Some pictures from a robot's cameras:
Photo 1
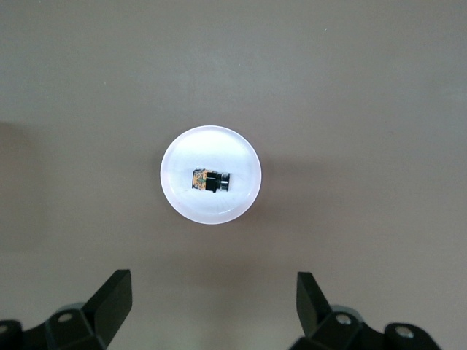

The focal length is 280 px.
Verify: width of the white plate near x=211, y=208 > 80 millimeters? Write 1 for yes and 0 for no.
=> 1
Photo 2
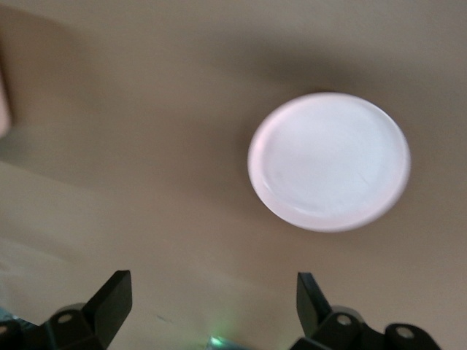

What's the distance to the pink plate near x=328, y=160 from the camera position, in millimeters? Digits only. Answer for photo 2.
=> 355
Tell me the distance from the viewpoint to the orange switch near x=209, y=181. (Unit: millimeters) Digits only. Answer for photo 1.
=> 506
